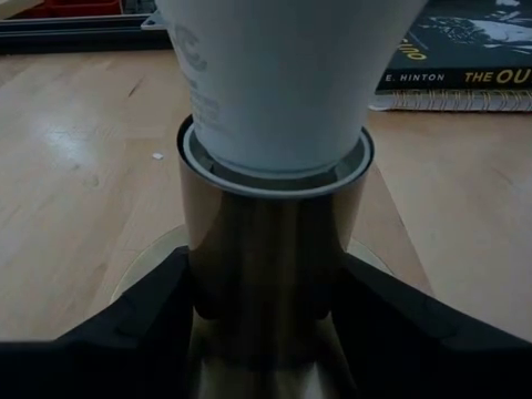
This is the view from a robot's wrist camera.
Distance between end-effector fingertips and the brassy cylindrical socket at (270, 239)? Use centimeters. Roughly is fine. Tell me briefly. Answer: From the end effector fingertips to the brassy cylindrical socket at (270, 239) it is 4 cm.
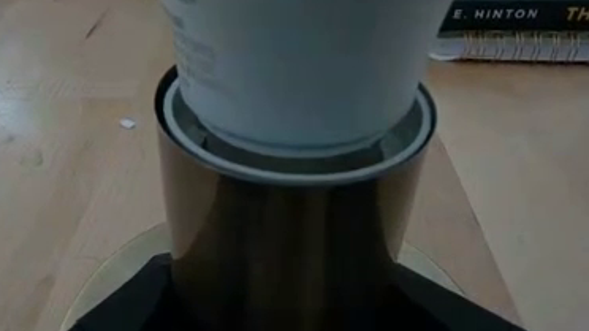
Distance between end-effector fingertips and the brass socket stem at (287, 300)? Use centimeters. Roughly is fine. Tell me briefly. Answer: From the end effector fingertips to the brass socket stem at (287, 300) it is 3 cm.
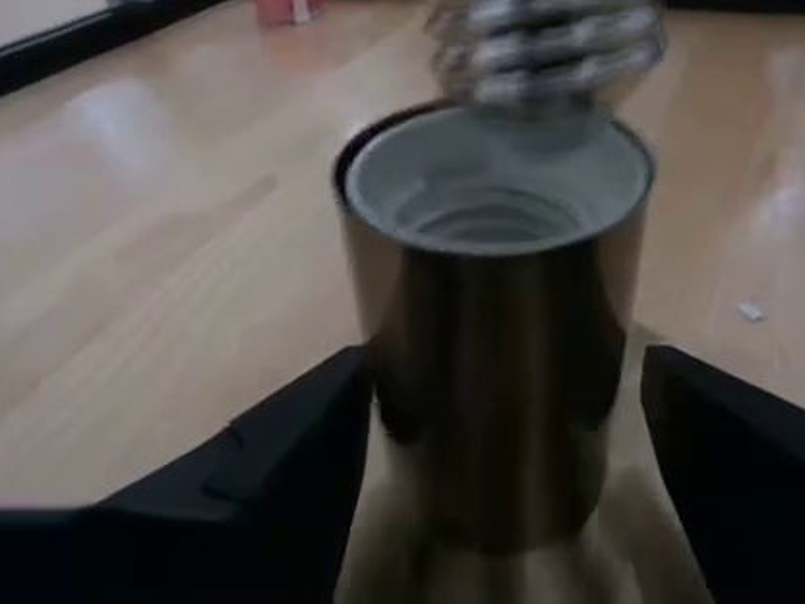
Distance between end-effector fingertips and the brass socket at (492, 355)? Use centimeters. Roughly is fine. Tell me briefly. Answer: From the end effector fingertips to the brass socket at (492, 355) it is 3 cm.
